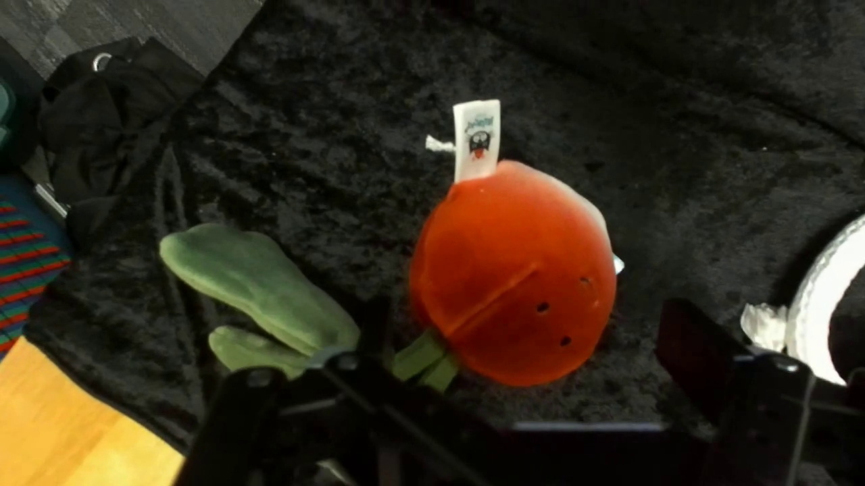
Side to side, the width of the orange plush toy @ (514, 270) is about 0.066 m.
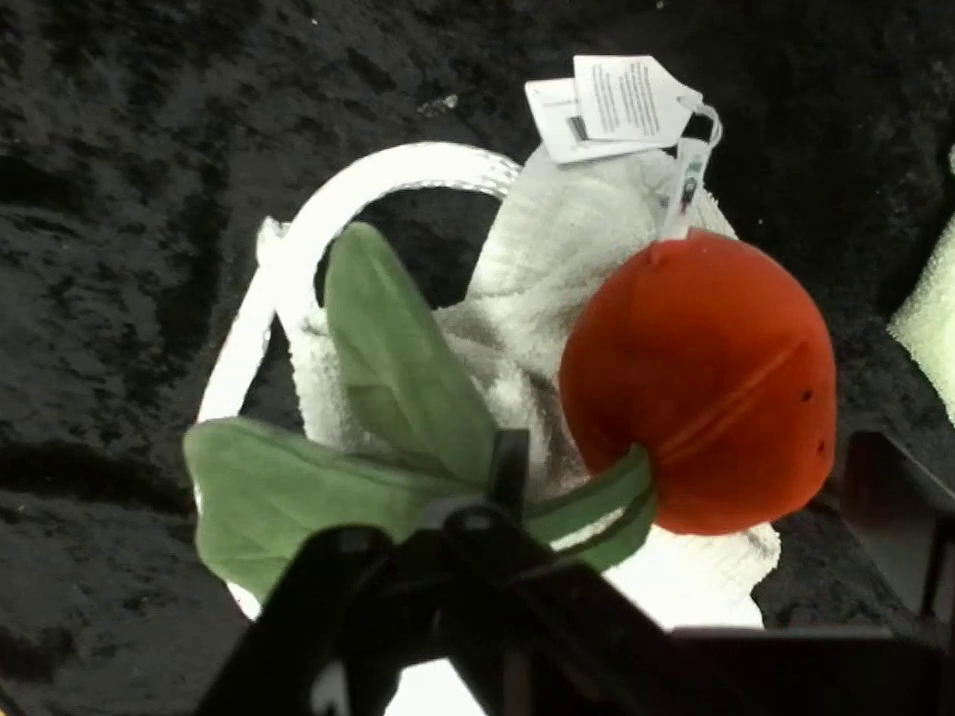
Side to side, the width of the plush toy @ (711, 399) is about 0.079 m.
